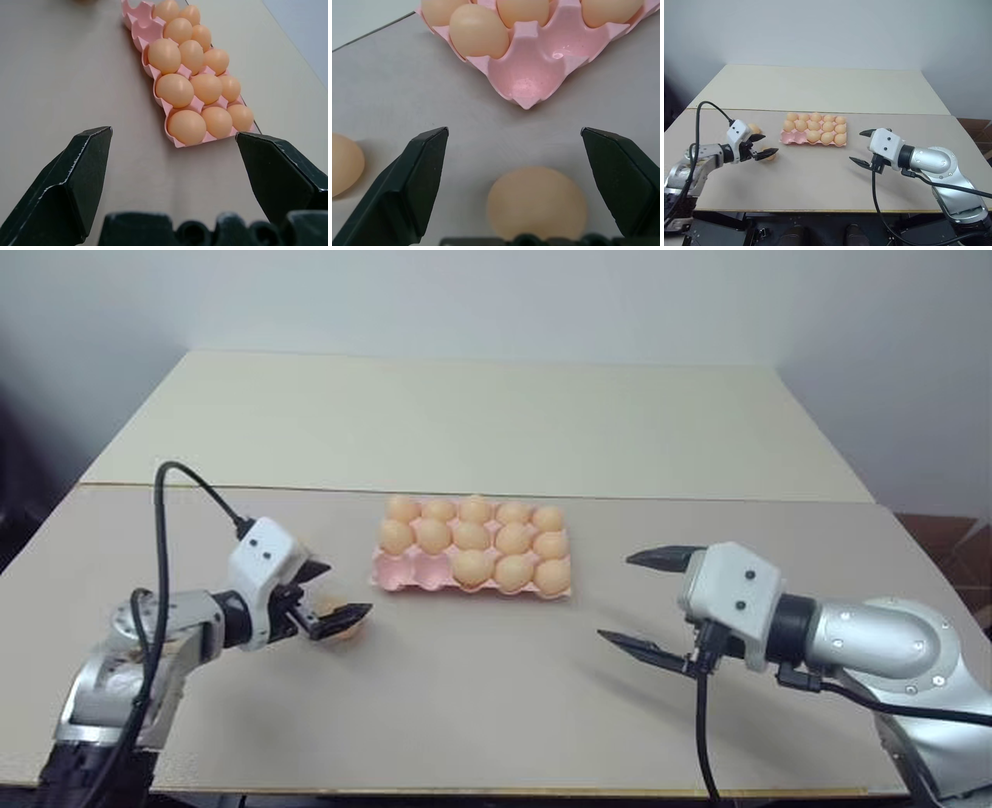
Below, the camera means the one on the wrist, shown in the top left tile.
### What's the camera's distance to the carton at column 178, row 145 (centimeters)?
20.7 centimeters or so.

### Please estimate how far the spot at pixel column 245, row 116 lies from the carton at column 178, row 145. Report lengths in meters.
Best guess: 0.107 meters.

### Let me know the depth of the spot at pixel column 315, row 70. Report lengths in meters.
The spot at pixel column 315, row 70 sits about 0.520 meters away.

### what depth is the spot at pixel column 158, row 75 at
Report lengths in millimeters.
Looks like 231 millimeters.

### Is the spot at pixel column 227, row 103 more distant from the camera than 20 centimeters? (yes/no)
yes

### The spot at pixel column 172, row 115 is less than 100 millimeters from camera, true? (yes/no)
no

